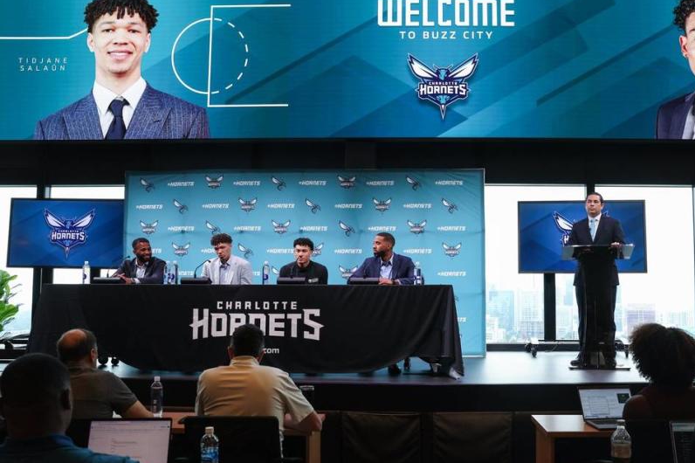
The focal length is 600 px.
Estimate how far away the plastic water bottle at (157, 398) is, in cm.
360.6
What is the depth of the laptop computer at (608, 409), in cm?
310.0
